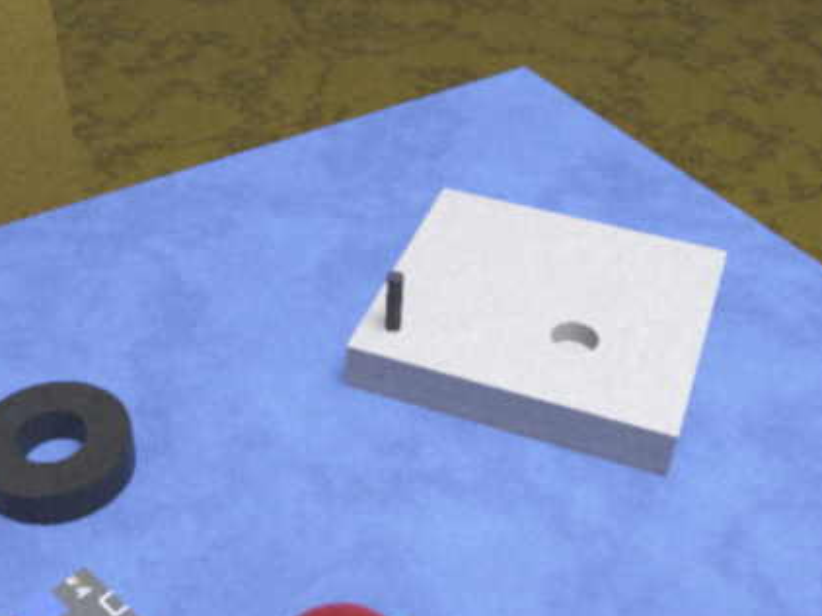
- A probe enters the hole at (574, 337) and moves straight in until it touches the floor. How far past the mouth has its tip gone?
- approx. 1.2 cm
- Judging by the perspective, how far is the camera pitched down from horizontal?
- approx. 39°
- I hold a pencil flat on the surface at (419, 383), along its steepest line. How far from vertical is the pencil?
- approx. 0°
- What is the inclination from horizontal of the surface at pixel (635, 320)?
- approx. 0°
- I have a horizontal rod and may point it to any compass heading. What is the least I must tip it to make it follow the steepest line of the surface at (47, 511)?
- approx. 90°
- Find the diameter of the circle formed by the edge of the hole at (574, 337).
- approx. 2.3 cm
